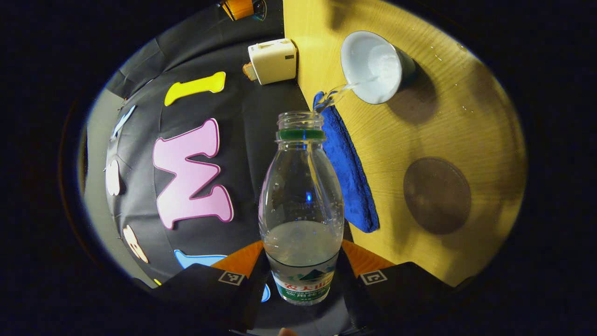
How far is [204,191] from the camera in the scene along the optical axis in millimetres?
371

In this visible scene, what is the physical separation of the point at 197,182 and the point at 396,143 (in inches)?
18.84

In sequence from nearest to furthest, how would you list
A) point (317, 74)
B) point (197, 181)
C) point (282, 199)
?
point (282, 199), point (317, 74), point (197, 181)

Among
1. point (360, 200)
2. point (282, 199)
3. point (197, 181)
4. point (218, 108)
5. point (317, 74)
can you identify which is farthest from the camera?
point (218, 108)

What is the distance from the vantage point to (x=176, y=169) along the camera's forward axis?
14.20 inches

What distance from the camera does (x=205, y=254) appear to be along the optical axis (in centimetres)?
32.3

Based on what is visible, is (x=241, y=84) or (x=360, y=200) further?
(x=241, y=84)

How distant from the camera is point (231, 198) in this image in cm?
38.5

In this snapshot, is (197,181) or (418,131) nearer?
(418,131)

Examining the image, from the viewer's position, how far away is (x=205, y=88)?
42.3 centimetres

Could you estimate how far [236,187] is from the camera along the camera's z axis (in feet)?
1.298

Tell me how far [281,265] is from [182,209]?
43.4cm

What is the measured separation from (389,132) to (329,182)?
11.4cm

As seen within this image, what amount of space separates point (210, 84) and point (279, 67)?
0.966 feet

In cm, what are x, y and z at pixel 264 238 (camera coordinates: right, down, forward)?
(-2.9, 5.8, 10.2)

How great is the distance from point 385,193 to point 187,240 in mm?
544

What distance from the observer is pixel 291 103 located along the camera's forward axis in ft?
1.613

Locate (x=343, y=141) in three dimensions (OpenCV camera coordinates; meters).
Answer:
(0.078, -0.063, 0.270)

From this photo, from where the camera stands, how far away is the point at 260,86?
18.91 inches

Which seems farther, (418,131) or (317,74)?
(317,74)

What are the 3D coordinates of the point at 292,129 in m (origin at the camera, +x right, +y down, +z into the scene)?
(-0.006, -0.030, 0.094)

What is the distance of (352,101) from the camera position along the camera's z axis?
8.14 inches

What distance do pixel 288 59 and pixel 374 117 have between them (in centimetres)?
42.0
